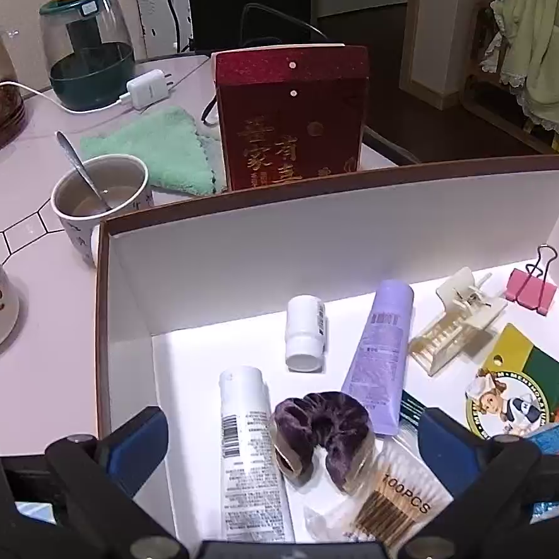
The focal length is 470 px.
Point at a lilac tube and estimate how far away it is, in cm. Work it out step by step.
Location: (373, 380)
Edge pixels: (354, 354), (406, 359)
Size in the image = sqrt((406 - 354)**2 + (359 - 354)**2) = 52 px
True size ~ 3.5 cm
Depth = focal length * true size / size in the image = 470 * 3.5 / 52 = 31.6 cm
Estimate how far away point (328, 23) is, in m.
2.706
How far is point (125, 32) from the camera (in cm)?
55.1
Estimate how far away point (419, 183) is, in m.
0.284
